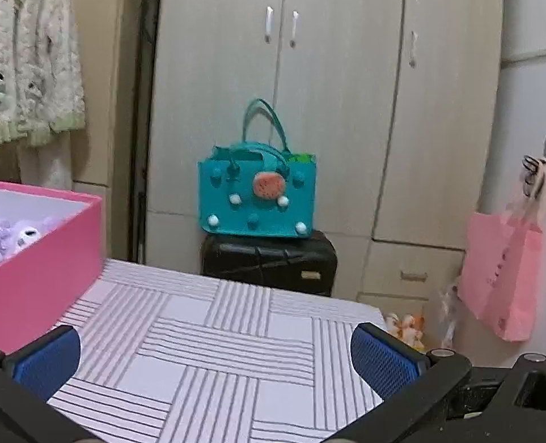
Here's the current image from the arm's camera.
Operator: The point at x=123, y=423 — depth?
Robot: About 295 mm.
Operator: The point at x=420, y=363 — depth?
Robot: About 94 mm.
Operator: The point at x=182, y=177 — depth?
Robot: About 1236 mm.
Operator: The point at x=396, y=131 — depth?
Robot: About 1221 mm.
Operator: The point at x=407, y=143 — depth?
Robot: About 1232 mm.
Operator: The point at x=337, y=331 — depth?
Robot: About 494 mm.
